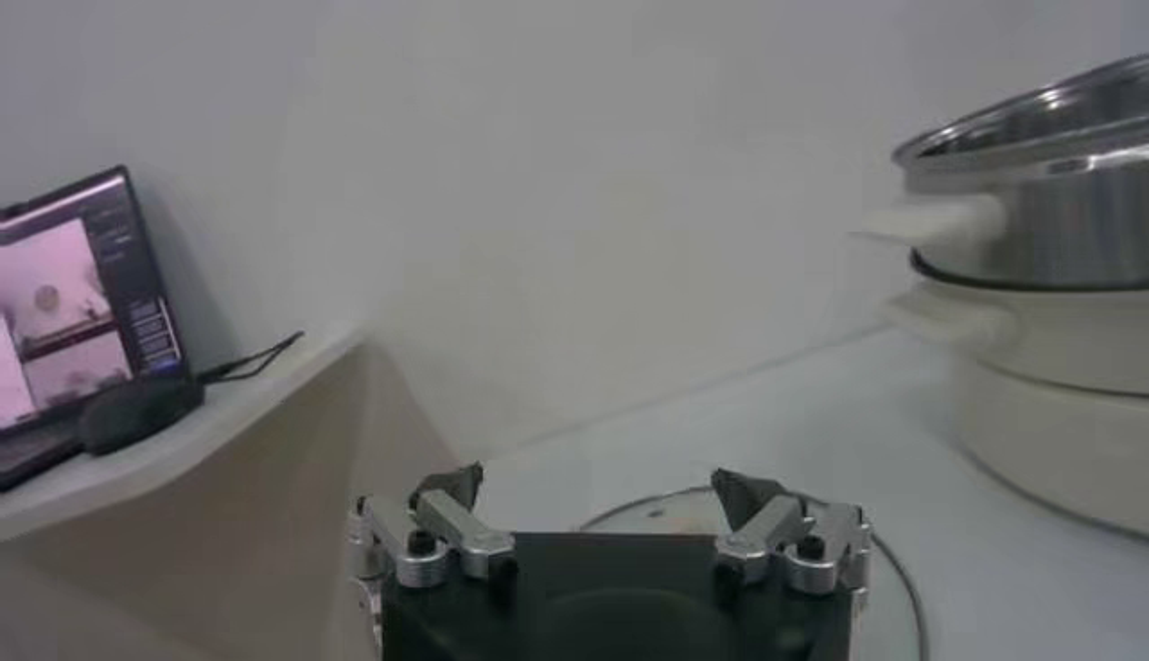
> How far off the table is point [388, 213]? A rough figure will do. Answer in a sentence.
Measured up from the table, point [388, 213] is at 304 millimetres.
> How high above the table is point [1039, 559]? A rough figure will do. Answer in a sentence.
Point [1039, 559] is 0 millimetres above the table.
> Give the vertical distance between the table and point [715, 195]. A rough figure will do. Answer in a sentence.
Relative to the table, the height of point [715, 195] is 202 millimetres.
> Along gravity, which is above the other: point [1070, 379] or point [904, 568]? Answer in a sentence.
Of point [1070, 379] and point [904, 568], point [1070, 379] is higher.
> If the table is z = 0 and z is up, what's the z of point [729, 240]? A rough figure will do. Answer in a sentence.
Relative to the table, the height of point [729, 240] is 151 millimetres.
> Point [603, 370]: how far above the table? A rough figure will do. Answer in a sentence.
Relative to the table, the height of point [603, 370] is 55 millimetres.
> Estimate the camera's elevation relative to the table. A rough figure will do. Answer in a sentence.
The lens's height over the table is 286 millimetres.
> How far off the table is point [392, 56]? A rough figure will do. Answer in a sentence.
Measured up from the table, point [392, 56] is at 449 millimetres.
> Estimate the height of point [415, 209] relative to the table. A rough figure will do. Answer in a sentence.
Measured up from the table, point [415, 209] is at 299 millimetres.
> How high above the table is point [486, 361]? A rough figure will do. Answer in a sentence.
Point [486, 361] is 110 millimetres above the table.
